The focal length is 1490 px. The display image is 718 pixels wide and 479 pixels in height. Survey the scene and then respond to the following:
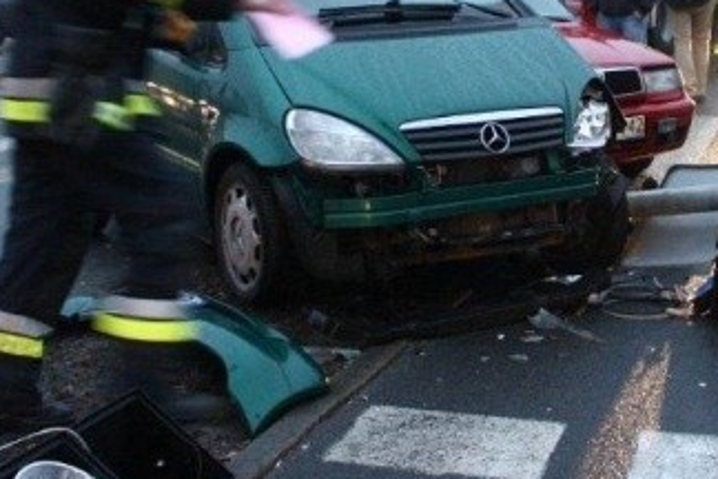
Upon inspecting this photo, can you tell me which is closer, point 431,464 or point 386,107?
point 431,464

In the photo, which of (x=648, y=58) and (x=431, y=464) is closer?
(x=431, y=464)

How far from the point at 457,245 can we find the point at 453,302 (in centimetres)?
49

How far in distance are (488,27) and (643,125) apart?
6.91 ft

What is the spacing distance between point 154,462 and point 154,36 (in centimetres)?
127

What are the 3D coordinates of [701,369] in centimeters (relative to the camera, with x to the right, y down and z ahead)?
(130, 49, 563)

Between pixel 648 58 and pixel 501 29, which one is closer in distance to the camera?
pixel 501 29

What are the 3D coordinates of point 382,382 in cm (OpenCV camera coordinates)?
(9, 52, 553)

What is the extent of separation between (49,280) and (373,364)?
4.51ft

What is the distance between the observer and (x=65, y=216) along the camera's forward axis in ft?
15.7

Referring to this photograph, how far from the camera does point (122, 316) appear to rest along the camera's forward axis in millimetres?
4551

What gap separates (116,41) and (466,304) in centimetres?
240

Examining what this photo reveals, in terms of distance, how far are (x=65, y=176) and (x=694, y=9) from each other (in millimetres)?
9249

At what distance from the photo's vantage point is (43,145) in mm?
4642

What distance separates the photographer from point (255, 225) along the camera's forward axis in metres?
6.31

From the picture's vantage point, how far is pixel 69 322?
20.4ft

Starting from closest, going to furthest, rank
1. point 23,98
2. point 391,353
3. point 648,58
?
point 23,98, point 391,353, point 648,58

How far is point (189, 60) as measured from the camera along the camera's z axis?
6.83m

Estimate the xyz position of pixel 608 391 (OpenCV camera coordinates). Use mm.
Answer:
(900, 547, 5390)

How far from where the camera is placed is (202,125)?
671 centimetres

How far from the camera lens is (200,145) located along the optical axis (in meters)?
6.76

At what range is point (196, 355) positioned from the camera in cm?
507

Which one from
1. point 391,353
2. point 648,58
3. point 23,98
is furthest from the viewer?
point 648,58
